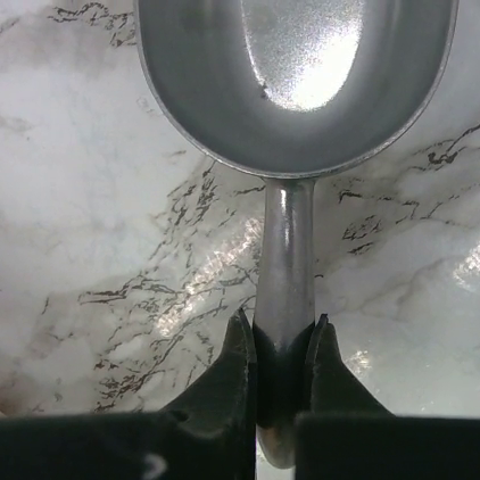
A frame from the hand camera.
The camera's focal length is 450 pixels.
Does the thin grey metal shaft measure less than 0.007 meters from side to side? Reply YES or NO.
NO
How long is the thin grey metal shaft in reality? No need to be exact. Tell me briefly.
I'd say 0.08 meters.
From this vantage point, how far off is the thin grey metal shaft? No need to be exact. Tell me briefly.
0.13 meters, roughly.
